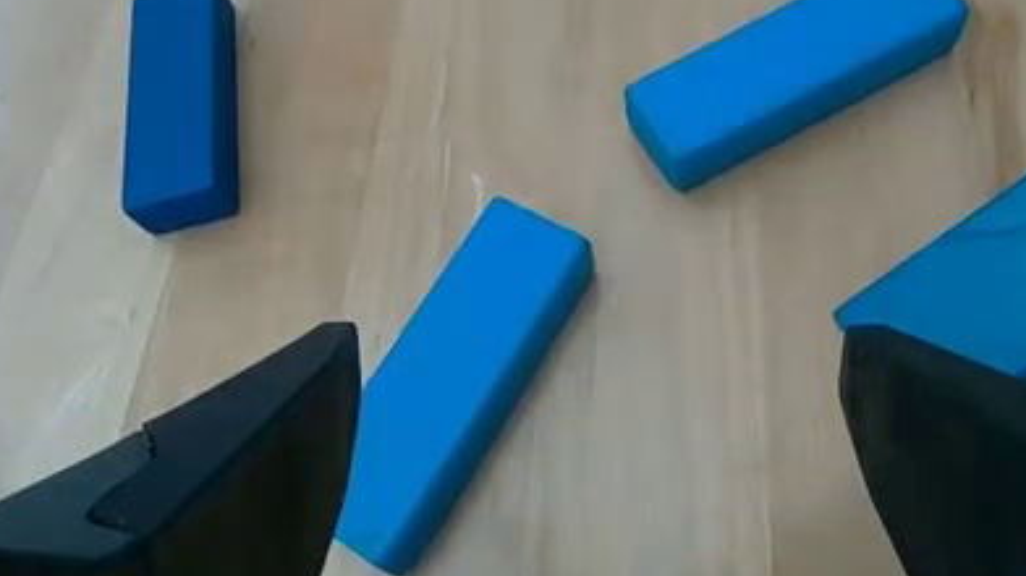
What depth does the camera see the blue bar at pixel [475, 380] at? It's roughly 16.6 centimetres from the lens.
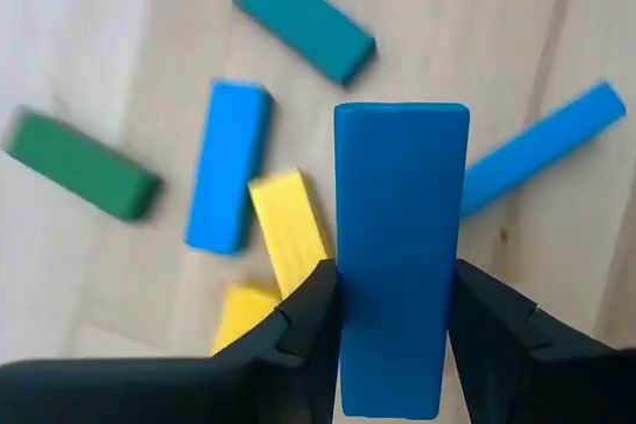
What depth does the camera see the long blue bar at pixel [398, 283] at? It's roughly 9.4 centimetres from the lens.
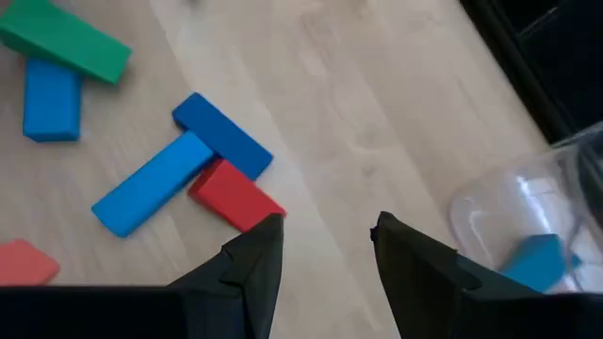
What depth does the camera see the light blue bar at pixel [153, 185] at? It's roughly 18.8 centimetres from the lens.
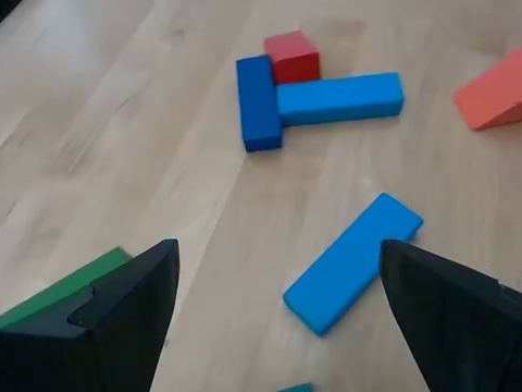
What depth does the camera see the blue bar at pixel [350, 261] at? It's roughly 16.8 centimetres from the lens.
